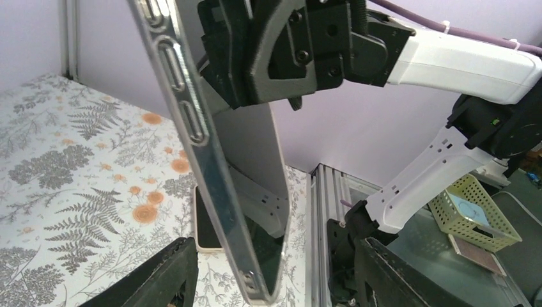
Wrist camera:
the spot at pixel x=307, y=125 distance from lens: 762 mm
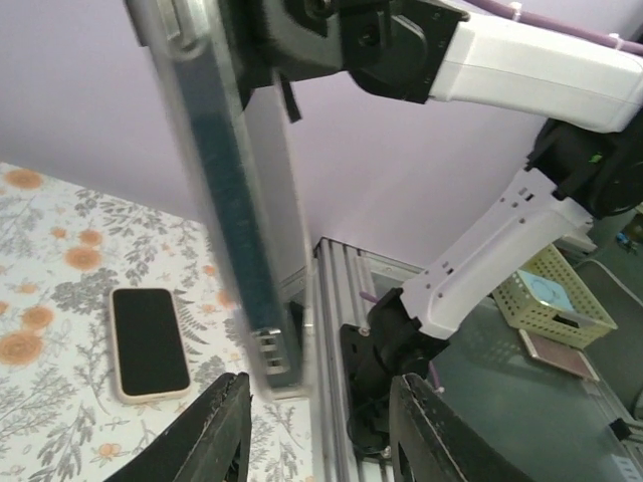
the spot at pixel x=112, y=206 distance from lens: 639 mm
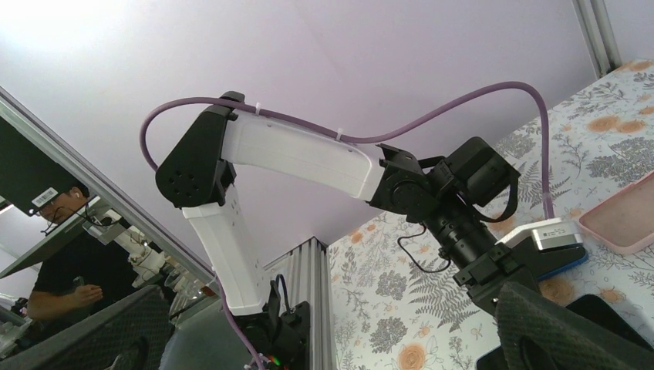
the spot at pixel x=502, y=300 distance from lens: 92 mm
